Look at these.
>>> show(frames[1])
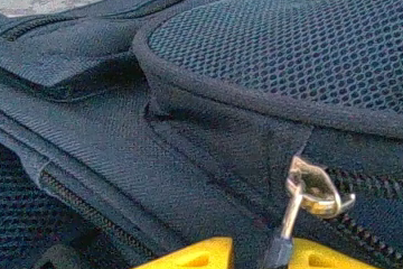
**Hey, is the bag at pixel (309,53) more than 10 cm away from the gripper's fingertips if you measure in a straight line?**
No.

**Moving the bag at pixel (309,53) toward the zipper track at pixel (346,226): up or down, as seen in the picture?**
Down.

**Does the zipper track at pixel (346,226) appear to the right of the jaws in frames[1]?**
Yes.

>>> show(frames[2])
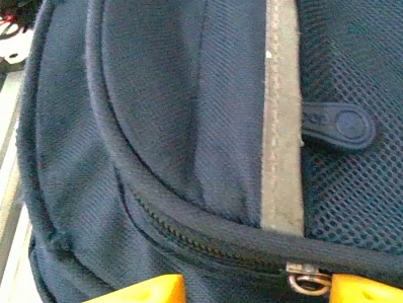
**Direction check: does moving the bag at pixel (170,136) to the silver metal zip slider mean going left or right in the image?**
Right.

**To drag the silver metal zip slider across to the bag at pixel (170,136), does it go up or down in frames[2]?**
Up.

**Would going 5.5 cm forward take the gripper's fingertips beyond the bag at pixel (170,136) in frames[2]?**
Yes.

